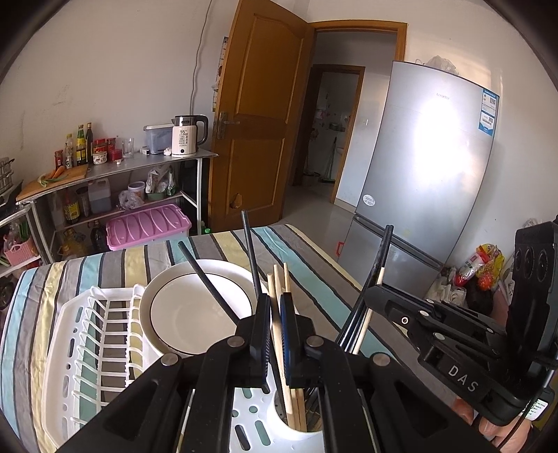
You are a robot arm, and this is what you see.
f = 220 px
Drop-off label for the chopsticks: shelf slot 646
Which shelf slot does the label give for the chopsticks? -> Slot 646
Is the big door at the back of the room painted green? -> No, it's brown.
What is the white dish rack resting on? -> The white dish rack is on a table with a striped covering.
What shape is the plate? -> The plate is round.
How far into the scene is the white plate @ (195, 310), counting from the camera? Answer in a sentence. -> Measured from the camera, the white plate @ (195, 310) is 243 mm away.
